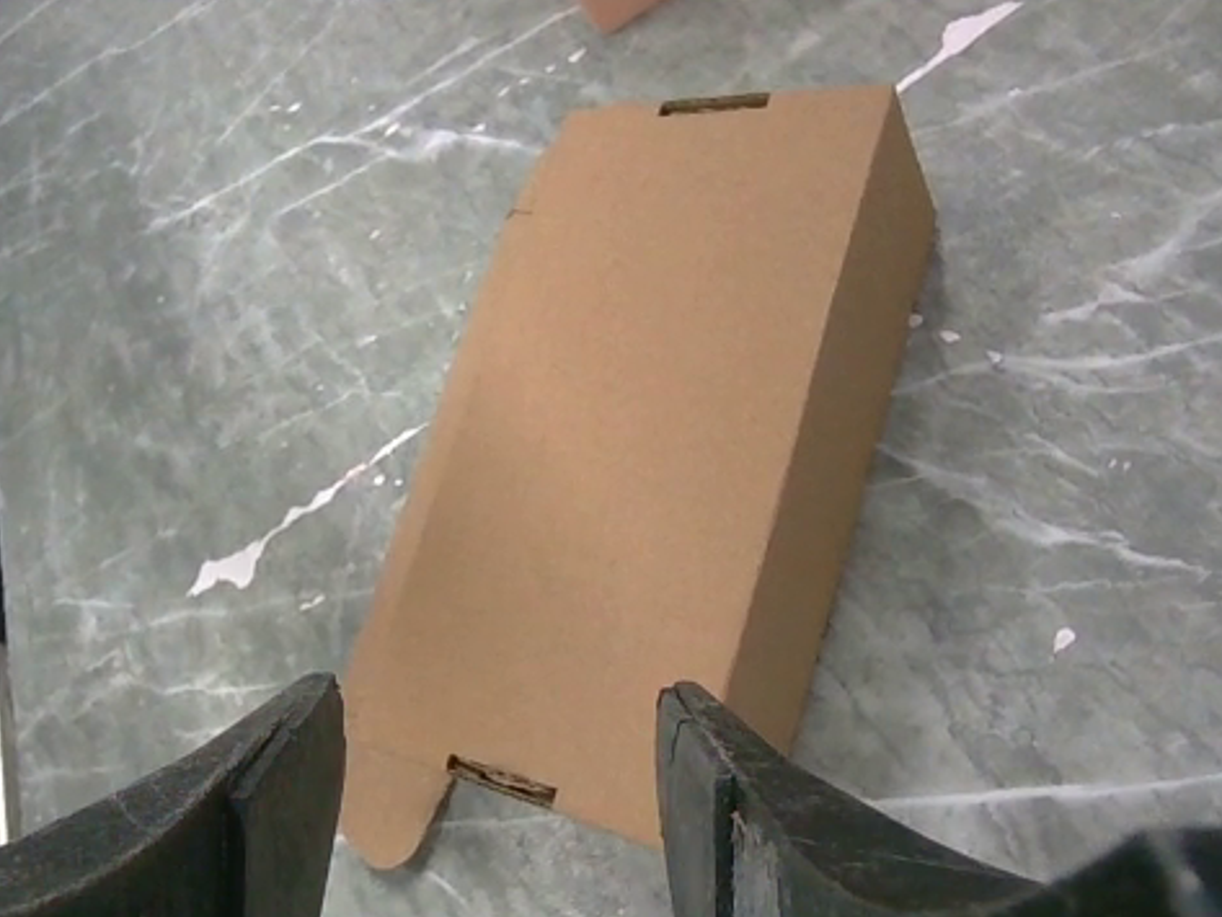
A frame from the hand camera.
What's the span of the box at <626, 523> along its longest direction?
17.8 centimeters
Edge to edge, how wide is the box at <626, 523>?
11.1 centimeters
